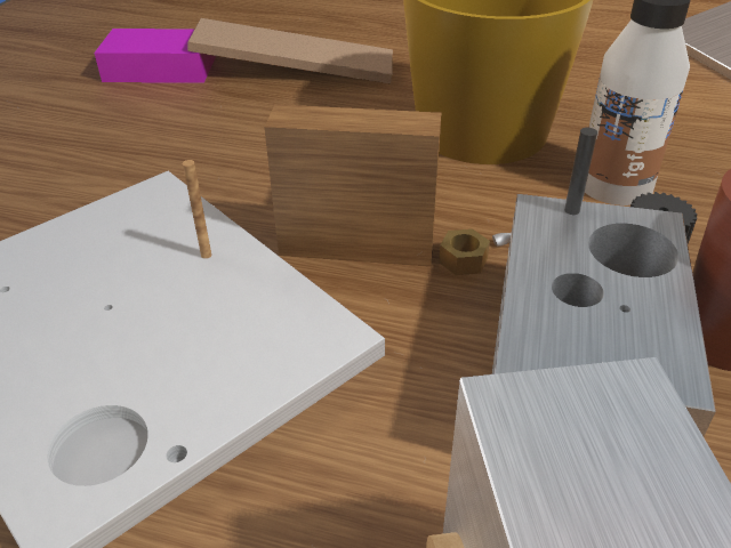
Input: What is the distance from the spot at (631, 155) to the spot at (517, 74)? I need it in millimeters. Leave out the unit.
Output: 87
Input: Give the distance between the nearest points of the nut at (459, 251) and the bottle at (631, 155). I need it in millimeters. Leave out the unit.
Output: 100
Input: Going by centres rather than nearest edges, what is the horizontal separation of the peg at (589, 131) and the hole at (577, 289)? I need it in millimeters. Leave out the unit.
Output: 61
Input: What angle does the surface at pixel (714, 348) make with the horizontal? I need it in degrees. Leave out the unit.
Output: 86
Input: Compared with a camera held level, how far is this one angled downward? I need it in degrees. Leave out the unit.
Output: 41
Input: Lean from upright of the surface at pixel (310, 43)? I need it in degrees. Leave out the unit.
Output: 81
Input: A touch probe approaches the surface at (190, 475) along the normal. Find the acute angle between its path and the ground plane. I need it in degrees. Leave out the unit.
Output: 1
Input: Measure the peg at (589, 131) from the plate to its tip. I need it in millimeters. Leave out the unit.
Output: 45
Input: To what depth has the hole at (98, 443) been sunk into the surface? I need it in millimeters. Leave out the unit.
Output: 9
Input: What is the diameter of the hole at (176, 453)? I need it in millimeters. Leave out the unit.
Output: 9
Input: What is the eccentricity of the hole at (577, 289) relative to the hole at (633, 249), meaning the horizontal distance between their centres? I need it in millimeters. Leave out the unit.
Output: 44
